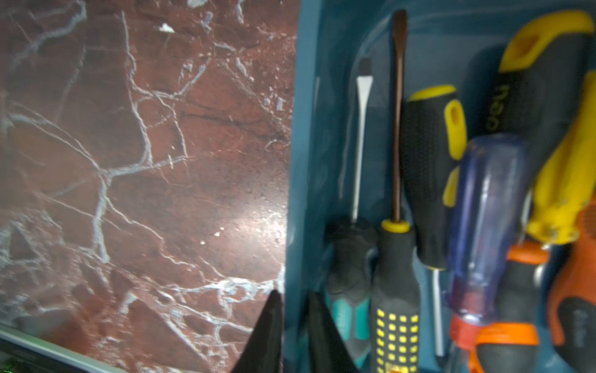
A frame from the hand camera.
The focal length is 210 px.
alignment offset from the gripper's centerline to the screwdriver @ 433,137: right 60 mm, up 64 mm
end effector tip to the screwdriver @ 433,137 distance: 91 mm
